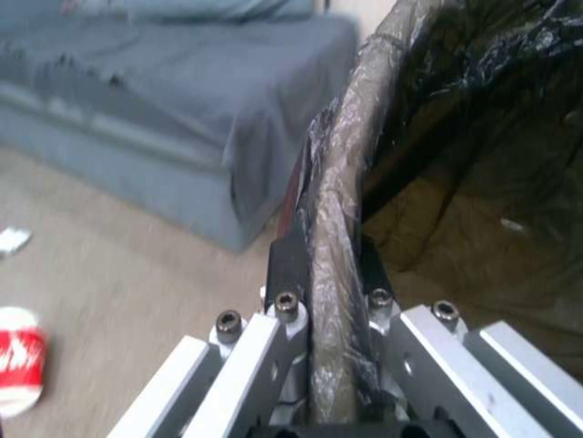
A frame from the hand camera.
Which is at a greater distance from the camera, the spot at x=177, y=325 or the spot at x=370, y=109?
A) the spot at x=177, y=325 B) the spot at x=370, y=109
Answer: A
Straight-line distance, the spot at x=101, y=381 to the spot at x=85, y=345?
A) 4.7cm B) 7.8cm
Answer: B
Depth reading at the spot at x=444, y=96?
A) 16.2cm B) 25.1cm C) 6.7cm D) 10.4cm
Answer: A
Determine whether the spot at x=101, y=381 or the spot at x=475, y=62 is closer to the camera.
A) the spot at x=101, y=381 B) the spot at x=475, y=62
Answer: B
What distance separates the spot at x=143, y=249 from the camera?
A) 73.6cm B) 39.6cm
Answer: A
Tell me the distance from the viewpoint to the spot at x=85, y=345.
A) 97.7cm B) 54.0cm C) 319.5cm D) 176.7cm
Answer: B
